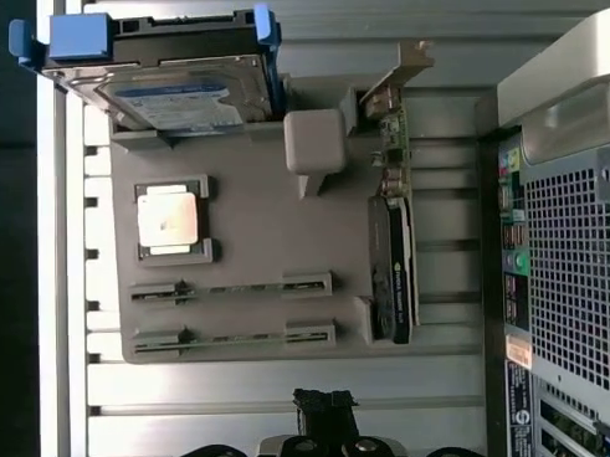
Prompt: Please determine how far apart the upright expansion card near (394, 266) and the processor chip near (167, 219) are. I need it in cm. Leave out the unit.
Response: 16.6

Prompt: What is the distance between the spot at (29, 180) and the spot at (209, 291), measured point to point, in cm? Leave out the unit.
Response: 106.7

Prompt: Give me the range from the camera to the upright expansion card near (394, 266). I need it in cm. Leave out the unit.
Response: 29.4

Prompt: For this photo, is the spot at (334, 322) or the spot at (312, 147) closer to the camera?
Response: spot at (312, 147)

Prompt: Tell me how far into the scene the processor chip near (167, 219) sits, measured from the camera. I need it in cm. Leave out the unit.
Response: 35.2

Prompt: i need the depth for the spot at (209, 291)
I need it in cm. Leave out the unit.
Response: 36.1

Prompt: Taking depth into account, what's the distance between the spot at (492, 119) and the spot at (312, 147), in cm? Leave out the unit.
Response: 16.5

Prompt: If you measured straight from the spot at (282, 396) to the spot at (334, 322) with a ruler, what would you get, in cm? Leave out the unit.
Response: 7.1

